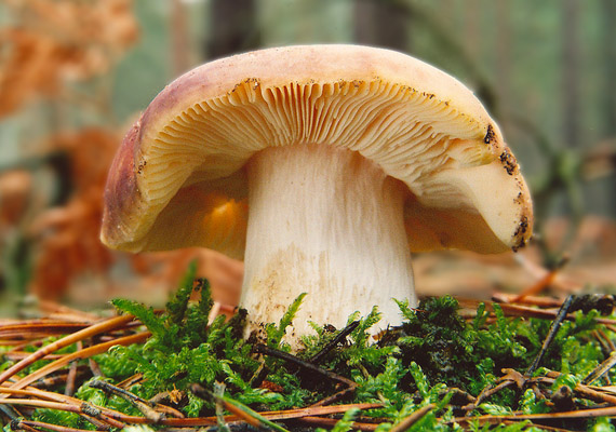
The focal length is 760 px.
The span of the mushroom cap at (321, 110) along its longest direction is 8.8 cm.
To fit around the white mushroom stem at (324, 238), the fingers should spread 3.9 cm.
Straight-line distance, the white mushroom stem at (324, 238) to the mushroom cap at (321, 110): 3.1 cm.
